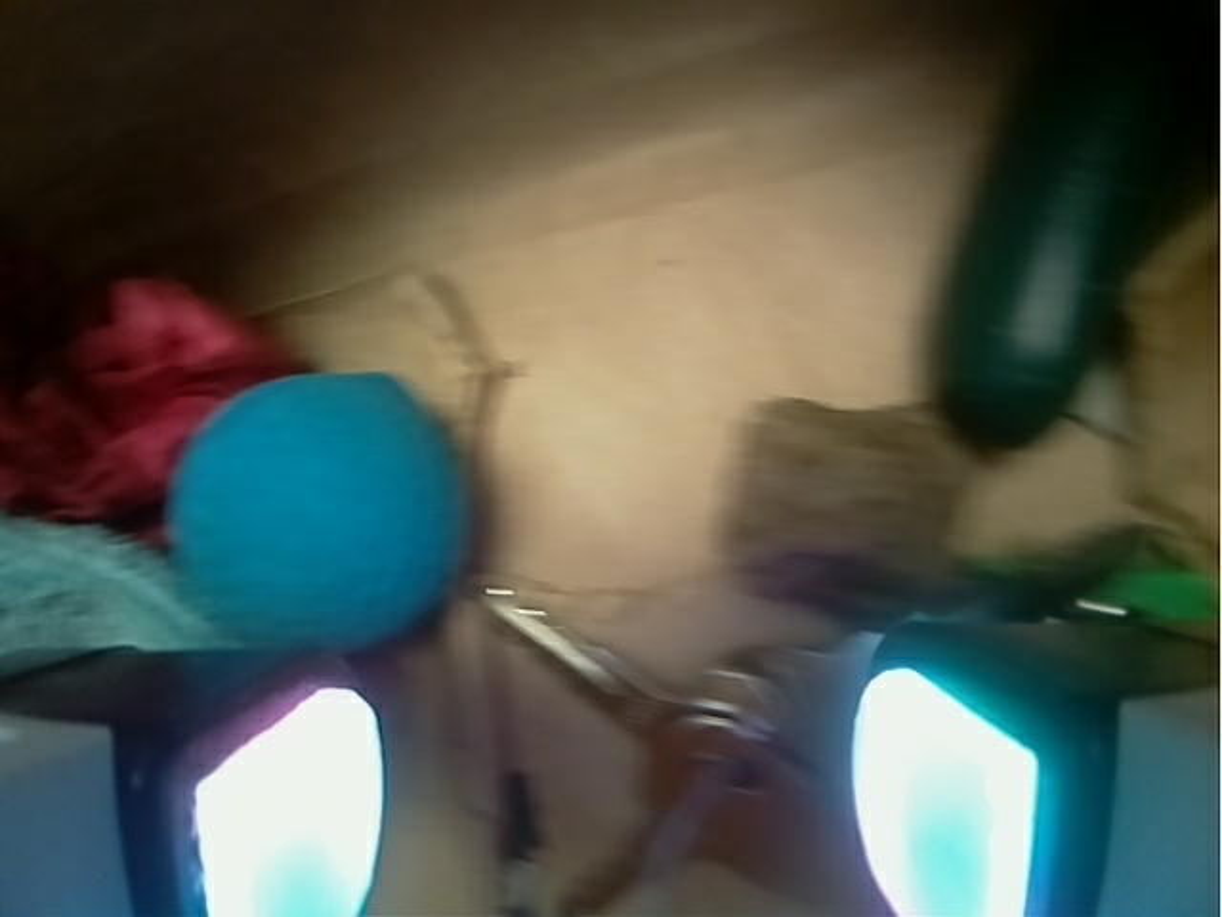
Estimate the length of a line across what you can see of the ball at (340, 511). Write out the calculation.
Actual size ≈ 4.0 cm
Opposite edges: (168, 511), (464, 511)
Size in the image = 464 - 168 = 296 px
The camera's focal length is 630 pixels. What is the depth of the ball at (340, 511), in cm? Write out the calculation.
Distance from the camera = focal length · actual size / size in the image = 630 · 4.0 / 296 = 8.5 cm
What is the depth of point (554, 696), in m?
0.103
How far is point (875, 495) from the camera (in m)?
0.070
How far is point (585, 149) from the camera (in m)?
0.104
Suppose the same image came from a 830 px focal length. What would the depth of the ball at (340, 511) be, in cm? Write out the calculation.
Distance from the camera = focal length · actual size / size in the image = 830 · 4.0 / 296 = 11.2 cm
